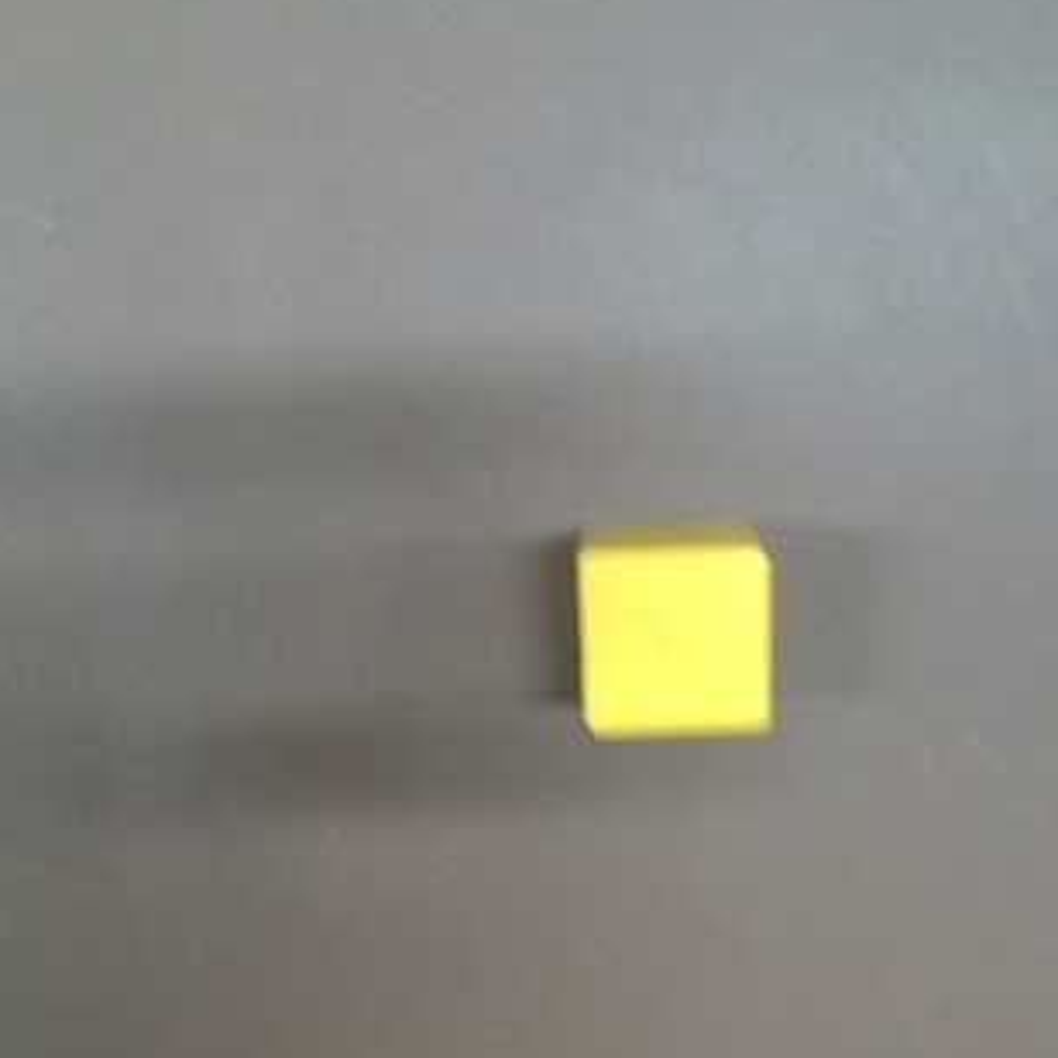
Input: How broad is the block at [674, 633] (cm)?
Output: 5.3 cm.
